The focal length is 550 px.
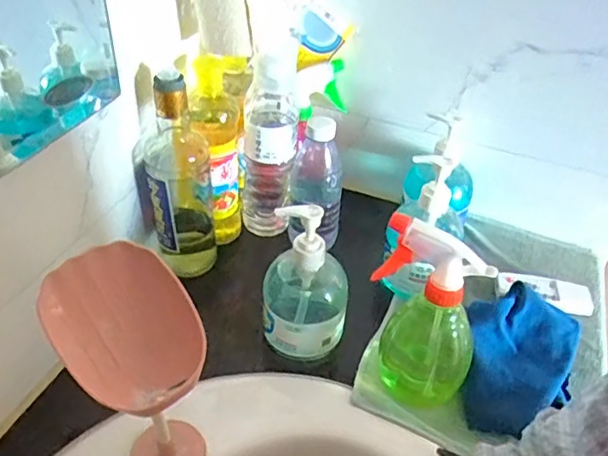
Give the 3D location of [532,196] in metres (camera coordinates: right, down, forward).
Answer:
(0.294, -0.041, 0.707)

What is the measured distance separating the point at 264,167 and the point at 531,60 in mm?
316

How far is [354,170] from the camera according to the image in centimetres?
75.9

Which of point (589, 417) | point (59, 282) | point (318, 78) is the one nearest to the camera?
point (589, 417)

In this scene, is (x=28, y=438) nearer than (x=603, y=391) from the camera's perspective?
No

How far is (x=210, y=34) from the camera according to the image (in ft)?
1.778

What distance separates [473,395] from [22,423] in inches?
16.07

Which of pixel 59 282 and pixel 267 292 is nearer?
pixel 59 282

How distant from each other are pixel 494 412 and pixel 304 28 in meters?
0.461

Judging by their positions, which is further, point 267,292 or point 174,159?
point 174,159

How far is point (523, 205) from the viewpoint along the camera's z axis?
72.4 cm

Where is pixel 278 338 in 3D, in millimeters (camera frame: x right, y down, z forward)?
(-25, 108, 540)

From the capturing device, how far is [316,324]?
521 millimetres

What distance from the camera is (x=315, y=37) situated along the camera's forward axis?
0.643 meters

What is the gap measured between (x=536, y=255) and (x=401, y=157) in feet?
0.695

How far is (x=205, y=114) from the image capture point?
0.599 meters

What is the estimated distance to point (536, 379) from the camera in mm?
519

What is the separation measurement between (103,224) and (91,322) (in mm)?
177

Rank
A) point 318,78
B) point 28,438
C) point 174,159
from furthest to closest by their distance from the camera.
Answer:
1. point 318,78
2. point 174,159
3. point 28,438

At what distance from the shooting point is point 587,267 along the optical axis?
27.25 inches

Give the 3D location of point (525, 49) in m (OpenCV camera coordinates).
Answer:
(0.236, -0.190, 0.585)

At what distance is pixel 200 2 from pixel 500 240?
0.459 m

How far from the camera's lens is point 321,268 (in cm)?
52.4
